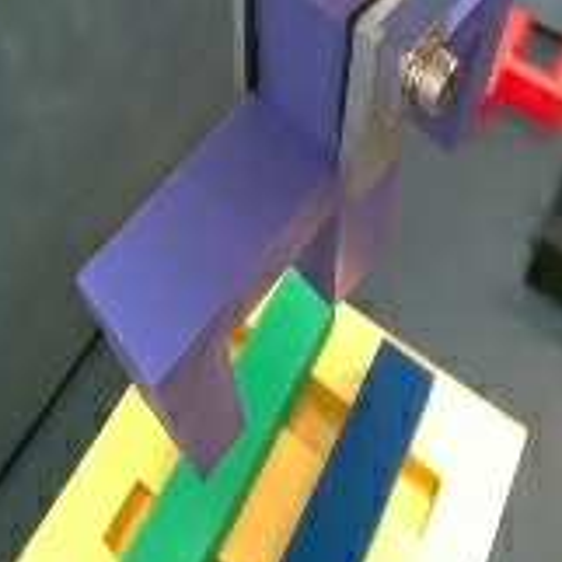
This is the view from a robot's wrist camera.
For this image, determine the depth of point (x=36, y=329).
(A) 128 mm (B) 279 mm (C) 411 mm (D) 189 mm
(C)
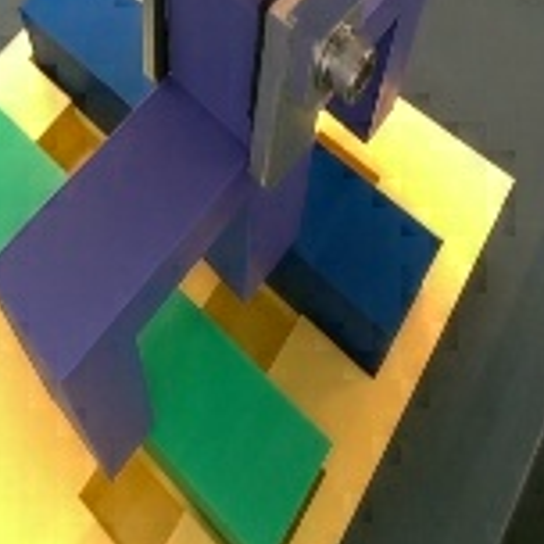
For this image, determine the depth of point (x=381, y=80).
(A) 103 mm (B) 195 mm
(B)
